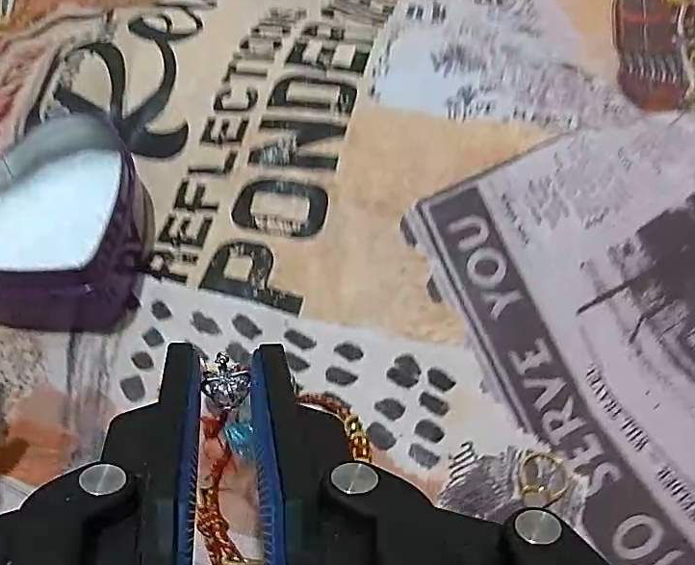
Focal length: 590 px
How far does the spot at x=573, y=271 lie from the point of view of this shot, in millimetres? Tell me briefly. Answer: The camera is 231 mm from the spot at x=573, y=271.
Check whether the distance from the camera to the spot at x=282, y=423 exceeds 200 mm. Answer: No
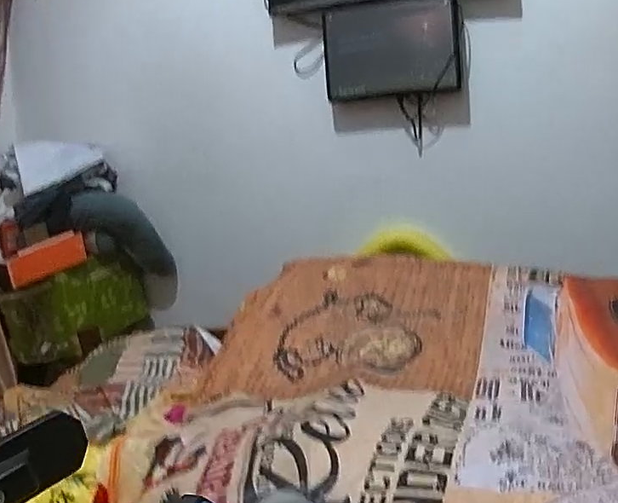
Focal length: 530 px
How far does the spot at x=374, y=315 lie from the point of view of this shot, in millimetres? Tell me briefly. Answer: The camera is 865 mm from the spot at x=374, y=315.
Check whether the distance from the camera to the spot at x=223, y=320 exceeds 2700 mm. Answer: No
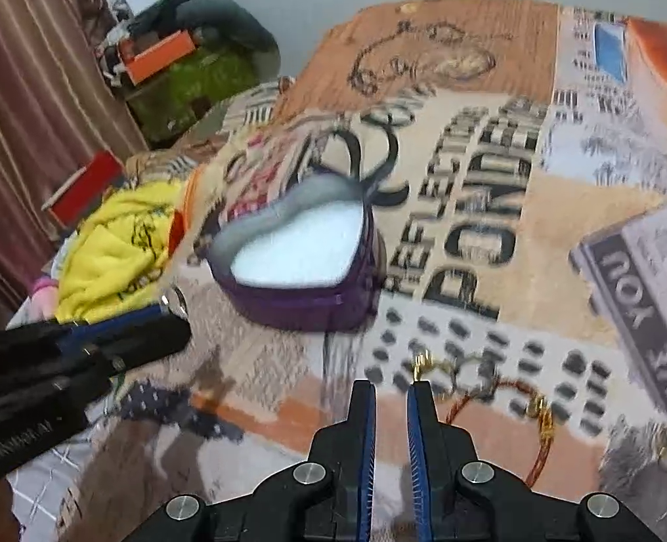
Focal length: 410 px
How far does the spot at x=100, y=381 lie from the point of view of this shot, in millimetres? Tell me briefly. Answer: The camera is 127 mm from the spot at x=100, y=381.
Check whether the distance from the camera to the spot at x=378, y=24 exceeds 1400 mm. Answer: No
